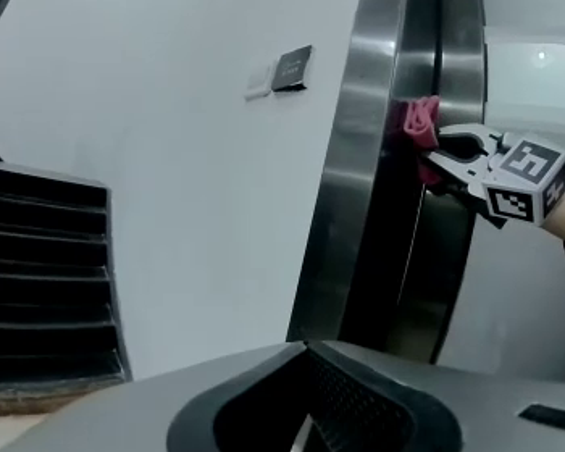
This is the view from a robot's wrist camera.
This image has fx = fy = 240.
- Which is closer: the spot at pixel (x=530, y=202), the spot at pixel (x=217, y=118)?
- the spot at pixel (x=530, y=202)
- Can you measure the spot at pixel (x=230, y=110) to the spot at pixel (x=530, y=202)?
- approximately 61.0 centimeters
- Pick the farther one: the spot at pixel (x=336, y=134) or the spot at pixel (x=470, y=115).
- the spot at pixel (x=470, y=115)
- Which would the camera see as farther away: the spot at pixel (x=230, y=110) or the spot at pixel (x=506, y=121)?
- the spot at pixel (x=230, y=110)
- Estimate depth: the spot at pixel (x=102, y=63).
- approximately 168.1 centimeters
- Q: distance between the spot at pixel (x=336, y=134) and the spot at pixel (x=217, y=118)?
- approximately 43.5 centimeters
